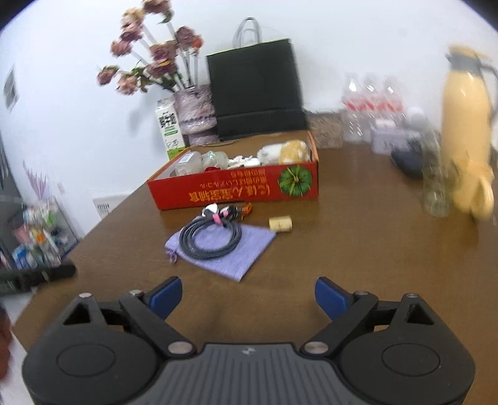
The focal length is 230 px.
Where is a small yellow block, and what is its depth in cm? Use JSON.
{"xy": [281, 224], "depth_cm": 32.5}
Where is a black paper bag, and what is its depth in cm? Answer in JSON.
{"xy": [255, 90], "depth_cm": 55.3}
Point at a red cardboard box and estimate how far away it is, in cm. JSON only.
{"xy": [237, 190], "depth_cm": 40.5}
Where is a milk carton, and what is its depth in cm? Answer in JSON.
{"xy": [170, 128], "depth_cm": 69.8}
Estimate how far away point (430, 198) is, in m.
0.304
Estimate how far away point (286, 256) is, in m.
0.289
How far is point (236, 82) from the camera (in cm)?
55.3
